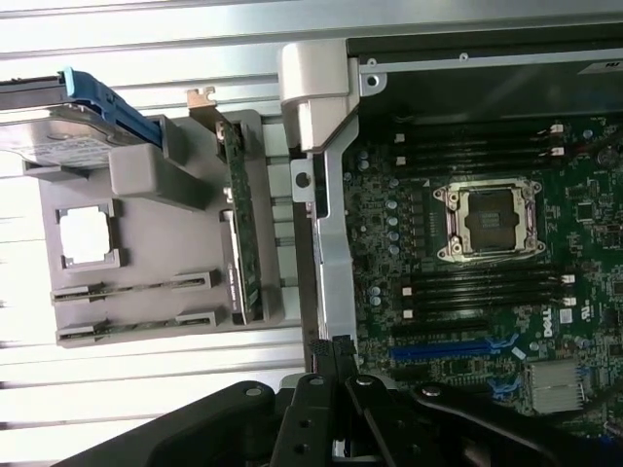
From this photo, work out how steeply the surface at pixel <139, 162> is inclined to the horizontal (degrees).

1 deg

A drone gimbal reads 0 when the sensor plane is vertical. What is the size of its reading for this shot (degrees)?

89 deg

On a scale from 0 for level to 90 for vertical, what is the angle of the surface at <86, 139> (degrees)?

89 deg

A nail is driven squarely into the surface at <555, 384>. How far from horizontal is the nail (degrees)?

88 deg

